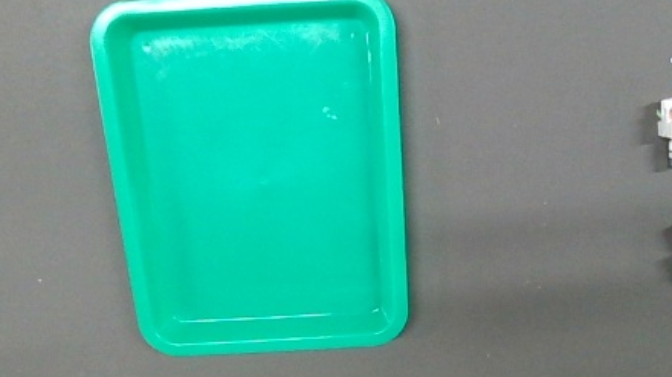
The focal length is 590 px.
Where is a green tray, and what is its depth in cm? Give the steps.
Position in the image: (252, 167)
Opposite edges: (113, 182), (403, 163)
Apparent size = sqrt((403 - 113)**2 + (182 - 163)**2) = 291 px
True size ~ 26.5 cm
Distance = focal length * true size / apparent size = 590 * 26.5 / 291 = 53.7 cm
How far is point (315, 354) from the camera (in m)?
0.617
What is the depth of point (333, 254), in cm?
58.7
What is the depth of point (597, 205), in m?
0.577
